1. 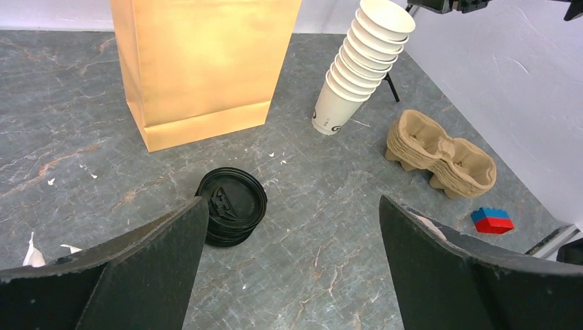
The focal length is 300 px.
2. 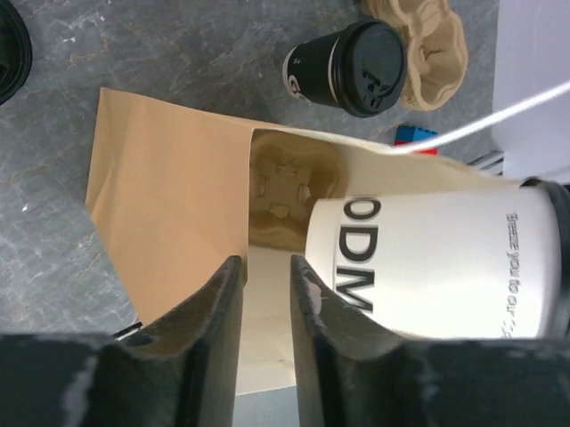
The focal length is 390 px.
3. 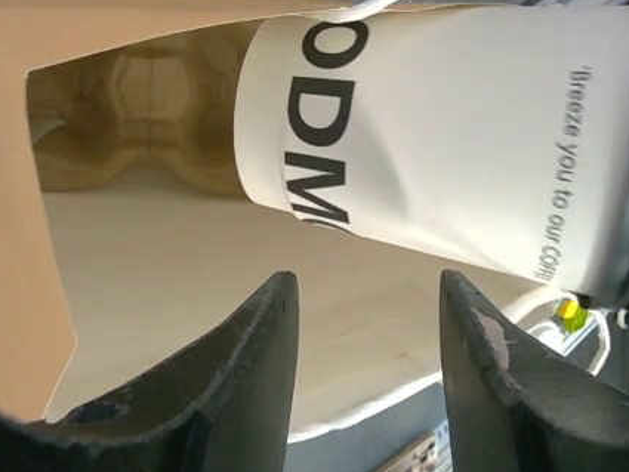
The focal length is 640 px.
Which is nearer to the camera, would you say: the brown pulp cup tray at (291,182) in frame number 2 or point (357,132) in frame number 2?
The brown pulp cup tray at (291,182) in frame number 2.

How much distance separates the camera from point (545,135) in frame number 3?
0.14 metres.

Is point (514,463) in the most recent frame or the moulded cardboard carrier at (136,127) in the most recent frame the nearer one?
Point (514,463) in the most recent frame.

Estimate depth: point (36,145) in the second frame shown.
0.32 metres.

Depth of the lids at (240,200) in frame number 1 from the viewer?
0.40 metres.

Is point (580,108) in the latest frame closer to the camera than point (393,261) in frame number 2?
Yes.

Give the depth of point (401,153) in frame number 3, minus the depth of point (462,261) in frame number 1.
0.08 metres.

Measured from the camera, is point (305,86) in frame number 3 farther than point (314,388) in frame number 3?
No.

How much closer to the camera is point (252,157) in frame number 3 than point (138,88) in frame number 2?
0.17 metres.

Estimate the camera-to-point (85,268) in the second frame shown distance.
0.37 metres.

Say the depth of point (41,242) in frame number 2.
0.34 metres.

